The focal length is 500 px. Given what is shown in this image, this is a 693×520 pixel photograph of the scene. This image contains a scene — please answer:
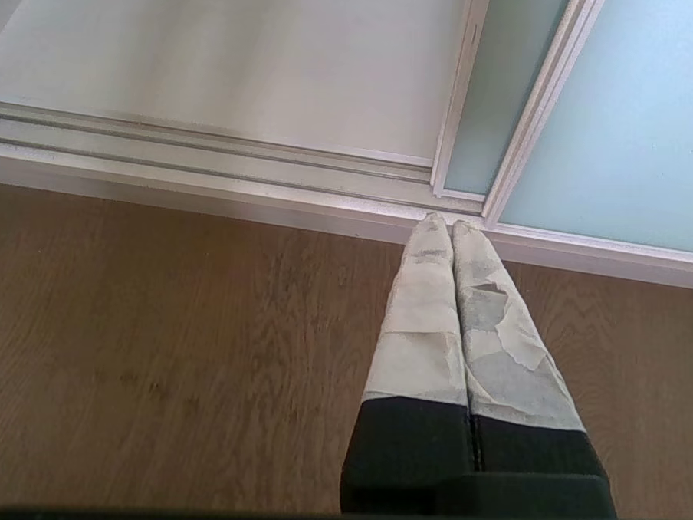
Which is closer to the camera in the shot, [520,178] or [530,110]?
[530,110]

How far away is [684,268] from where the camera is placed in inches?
25.72

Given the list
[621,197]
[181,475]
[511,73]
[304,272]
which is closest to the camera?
[511,73]

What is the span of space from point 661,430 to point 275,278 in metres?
0.580

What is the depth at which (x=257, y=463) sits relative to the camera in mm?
629

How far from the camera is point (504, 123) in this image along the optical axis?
531 millimetres

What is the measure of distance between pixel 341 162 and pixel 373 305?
0.695ft

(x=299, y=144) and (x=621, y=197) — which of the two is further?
(x=299, y=144)

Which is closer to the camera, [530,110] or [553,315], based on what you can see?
[530,110]

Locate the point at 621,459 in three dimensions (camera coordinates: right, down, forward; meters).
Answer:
(0.366, 0.267, 0.614)

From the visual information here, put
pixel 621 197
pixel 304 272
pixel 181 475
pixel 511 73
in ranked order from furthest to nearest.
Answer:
pixel 304 272 → pixel 181 475 → pixel 621 197 → pixel 511 73

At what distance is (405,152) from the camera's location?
0.719m

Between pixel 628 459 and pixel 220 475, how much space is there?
20.86 inches

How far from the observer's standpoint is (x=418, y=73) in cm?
77.1

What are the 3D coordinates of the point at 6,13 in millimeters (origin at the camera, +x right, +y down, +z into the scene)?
(-523, -382, 821)

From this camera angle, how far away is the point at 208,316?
27.84 inches

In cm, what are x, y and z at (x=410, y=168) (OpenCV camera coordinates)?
(9.5, -13.3, 71.4)

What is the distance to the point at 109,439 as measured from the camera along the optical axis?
2.126 ft

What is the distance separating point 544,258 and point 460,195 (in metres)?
0.165

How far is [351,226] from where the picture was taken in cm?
72.9

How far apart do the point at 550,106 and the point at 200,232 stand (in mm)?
522

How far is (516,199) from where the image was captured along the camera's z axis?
0.598 m

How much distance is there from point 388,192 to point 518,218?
18.4 cm
